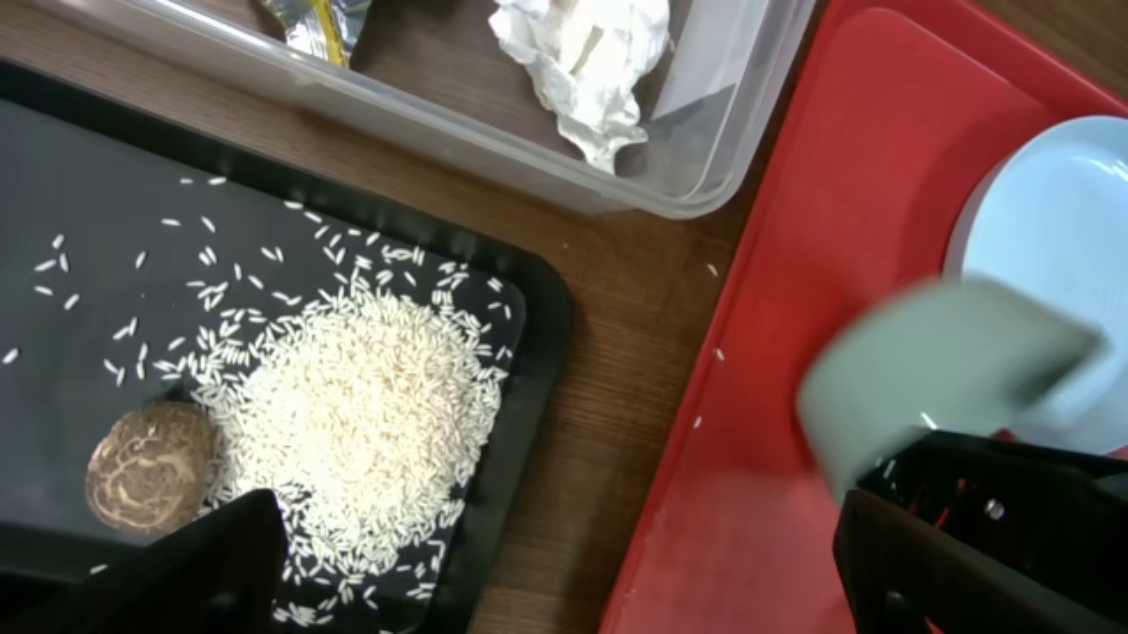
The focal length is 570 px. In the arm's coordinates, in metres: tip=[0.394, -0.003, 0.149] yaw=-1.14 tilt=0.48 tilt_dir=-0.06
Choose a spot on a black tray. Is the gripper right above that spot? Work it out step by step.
Black tray: pixel (53, 553)
Spot straight below the gripper: (475, 383)
Gap right in the picture ≈ -0.157 m
Gap up in the picture ≈ -0.061 m
Picture right, in the arm's axes = (cos(yaw), sin(yaw)) = (cos(-1.14), sin(-1.14)) = (0.418, -0.909)
Picture up, in the arm's axes = (-sin(yaw), cos(yaw)) = (0.909, 0.418)
Move = gap right × picture right + gap up × picture up = -0.157 × (0.418, -0.909) + (-0.061) × (0.909, 0.418) = (-0.121, 0.117) m
Target = tip + move = (0.394, -0.003) + (-0.121, 0.117) = (0.273, 0.114) m
Distance to move = √((-0.121)² + 0.117²) = 0.168 m
Lined up (within 0.02 m)? 0.168 ≥ 0.02, so no
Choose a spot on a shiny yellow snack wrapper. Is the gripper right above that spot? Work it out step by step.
Shiny yellow snack wrapper: pixel (326, 27)
Spot straight below the gripper: (475, 383)
Gap right in the picture ≈ -0.057 m
Gap up in the picture ≈ 0.136 m
Picture right, in the arm's axes = (cos(yaw), sin(yaw)) = (cos(-1.14), sin(-1.14)) = (0.418, -0.909)
Picture up, in the arm's axes = (-sin(yaw), cos(yaw)) = (0.909, 0.418)
Move = gap right × picture right + gap up × picture up = -0.057 × (0.418, -0.909) + 0.136 × (0.909, 0.418) = (0.100, 0.109) m
Target = tip + move = (0.394, -0.003) + (0.100, 0.109) = (0.494, 0.106) m
Distance to move = √(0.100² + 0.109²) = 0.148 m
Lined up (within 0.02 m)? 0.148 ≥ 0.02, so no
